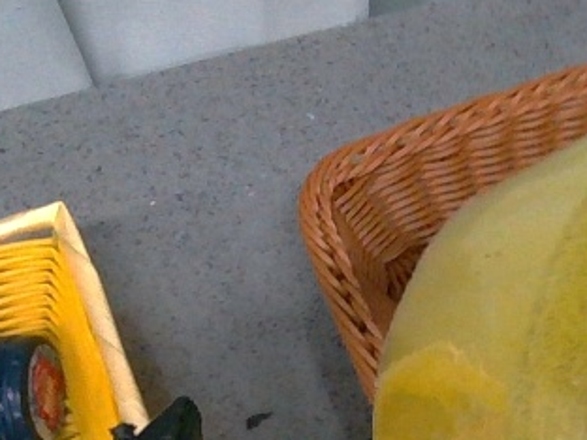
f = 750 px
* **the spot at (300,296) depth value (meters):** 0.360
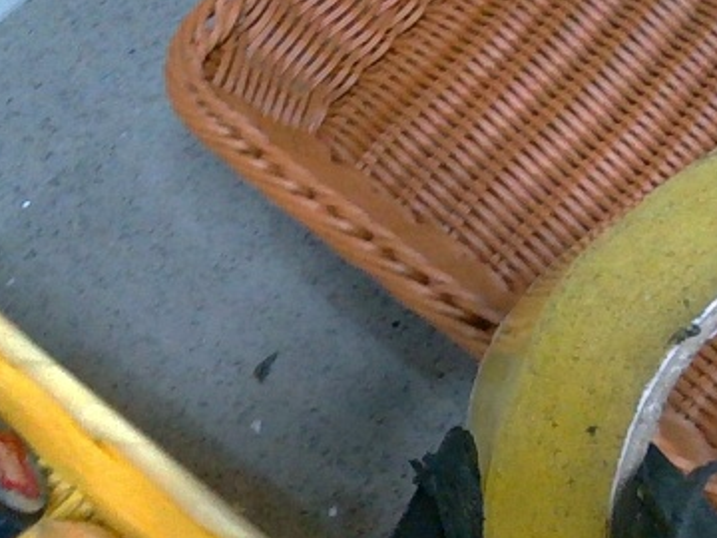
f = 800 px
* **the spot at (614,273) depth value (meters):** 0.090
